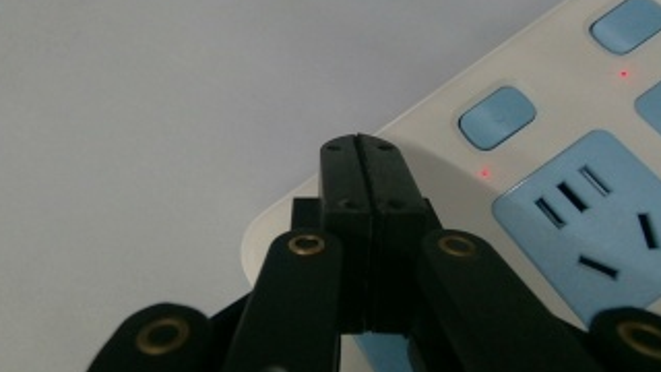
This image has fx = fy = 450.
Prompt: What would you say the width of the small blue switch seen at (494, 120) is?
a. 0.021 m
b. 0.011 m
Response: b.

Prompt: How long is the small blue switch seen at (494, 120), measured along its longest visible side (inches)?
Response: 0.7 in

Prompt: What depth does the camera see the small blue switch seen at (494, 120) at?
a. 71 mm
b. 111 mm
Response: b.

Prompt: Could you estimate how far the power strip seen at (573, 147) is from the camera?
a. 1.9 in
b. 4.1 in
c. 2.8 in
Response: b.

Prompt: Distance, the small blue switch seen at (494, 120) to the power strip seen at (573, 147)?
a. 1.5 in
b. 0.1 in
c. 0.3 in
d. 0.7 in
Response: d.

